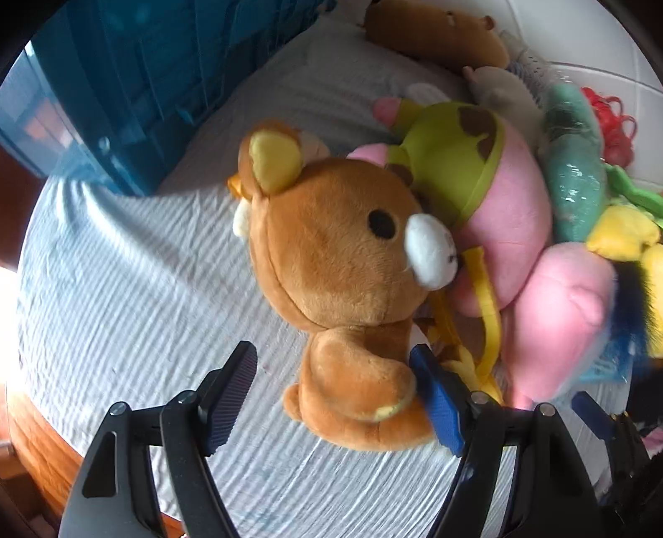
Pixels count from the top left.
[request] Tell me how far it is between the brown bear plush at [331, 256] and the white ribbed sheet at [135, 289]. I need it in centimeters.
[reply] 18.0
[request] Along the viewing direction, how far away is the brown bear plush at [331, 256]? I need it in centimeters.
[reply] 10.7
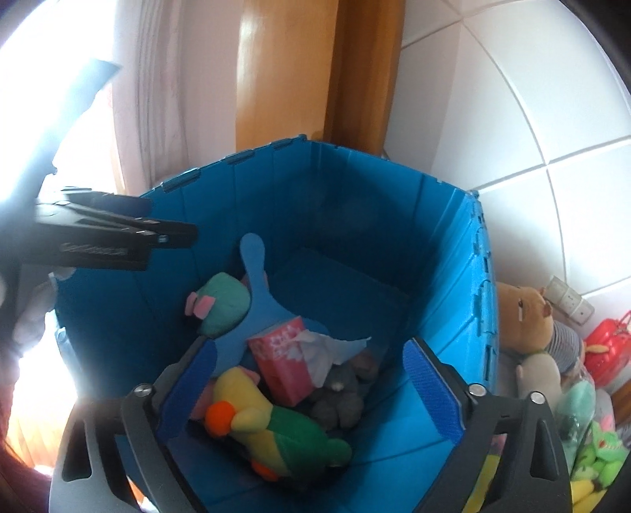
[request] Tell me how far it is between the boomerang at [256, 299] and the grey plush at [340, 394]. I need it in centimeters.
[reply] 20.4
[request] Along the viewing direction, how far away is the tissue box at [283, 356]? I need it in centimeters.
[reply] 31.9
